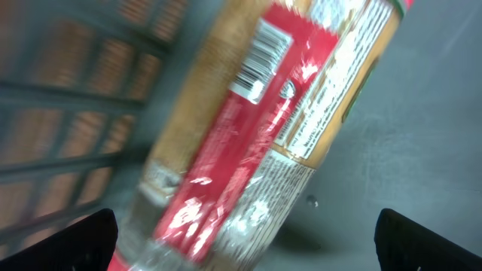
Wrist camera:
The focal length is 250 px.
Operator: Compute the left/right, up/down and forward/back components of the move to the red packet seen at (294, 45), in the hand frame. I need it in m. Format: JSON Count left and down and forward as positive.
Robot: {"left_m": -0.023, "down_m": -0.061, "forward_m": 0.040}
